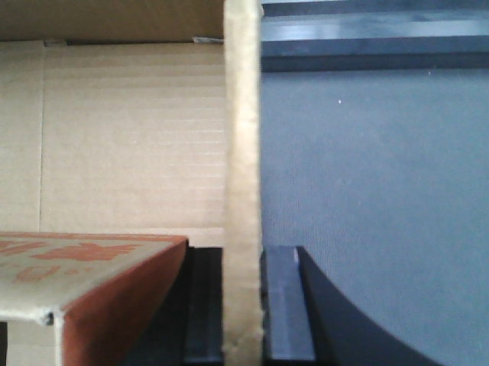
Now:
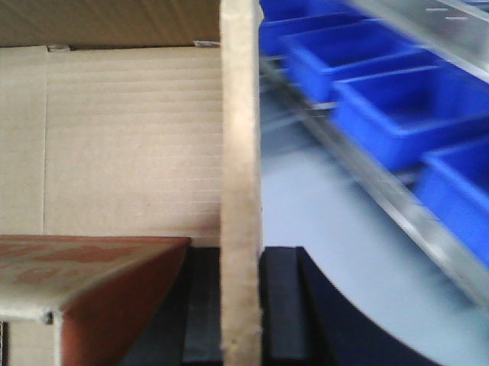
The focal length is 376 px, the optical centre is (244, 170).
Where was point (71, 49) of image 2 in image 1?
[68, 44]
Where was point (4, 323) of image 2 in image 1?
[3, 323]
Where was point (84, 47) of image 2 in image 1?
[82, 44]
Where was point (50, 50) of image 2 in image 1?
[46, 45]
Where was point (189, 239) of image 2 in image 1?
[188, 238]
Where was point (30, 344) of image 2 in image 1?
[29, 343]
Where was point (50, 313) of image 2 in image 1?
[51, 313]
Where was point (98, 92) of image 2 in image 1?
[97, 89]
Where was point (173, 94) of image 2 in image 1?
[171, 91]
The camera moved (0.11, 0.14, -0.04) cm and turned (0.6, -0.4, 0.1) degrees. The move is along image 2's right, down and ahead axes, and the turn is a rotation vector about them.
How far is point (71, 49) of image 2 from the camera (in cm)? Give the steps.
Same point in image 1: (68, 44)
Lens distortion: small
Corrected for the turn = (68, 44) rotated by (-0.6, 0.4, -0.1) degrees = (72, 49)
Disparity in x = 72 - 71 = 1 px, too small to triangulate
Depth by eye ~ 29.1 cm
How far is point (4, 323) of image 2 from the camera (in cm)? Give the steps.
Same point in image 1: (3, 323)
Lens distortion: small
Corrected for the turn = (3, 323) rotated by (-0.6, 0.4, -0.1) degrees = (6, 327)
Disparity in y = 327 - 323 = 4 px, too small to triangulate
Depth by eye ~ 15.9 cm
